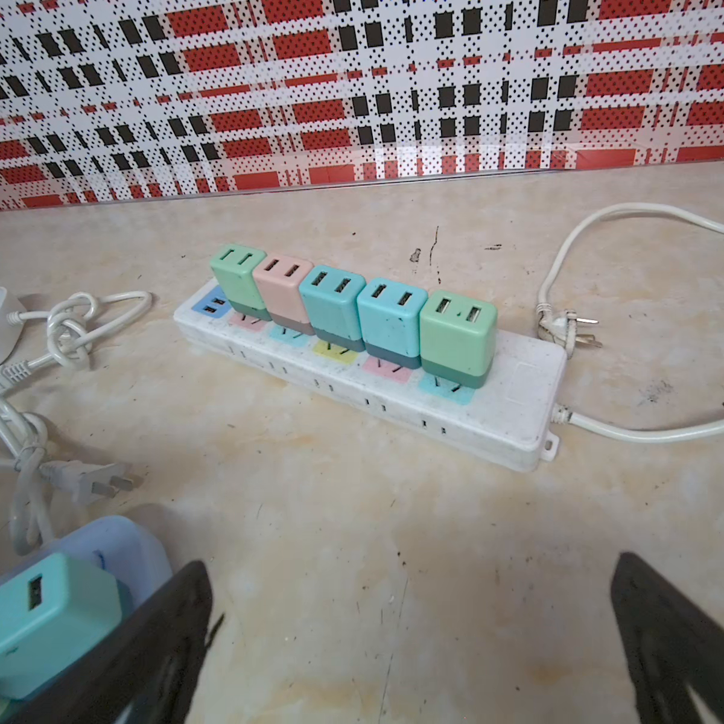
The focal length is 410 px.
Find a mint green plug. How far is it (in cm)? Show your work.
Position in the image: (457, 320)
Endpoints: (445, 378), (467, 296)
Apparent size = √((467 − 445)² + (378 − 296)²) = 85 px
Real size ≈ 4.8 cm
Depth = focal length × real size ÷ apparent size = 410 × 4.8 ÷ 85 = 23.2 cm
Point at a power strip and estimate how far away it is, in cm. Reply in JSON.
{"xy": [493, 420], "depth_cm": 23.2}
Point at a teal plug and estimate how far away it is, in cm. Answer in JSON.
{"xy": [22, 631], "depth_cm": 14.5}
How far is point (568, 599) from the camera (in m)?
0.197
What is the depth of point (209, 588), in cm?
9.7
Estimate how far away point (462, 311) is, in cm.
22.6
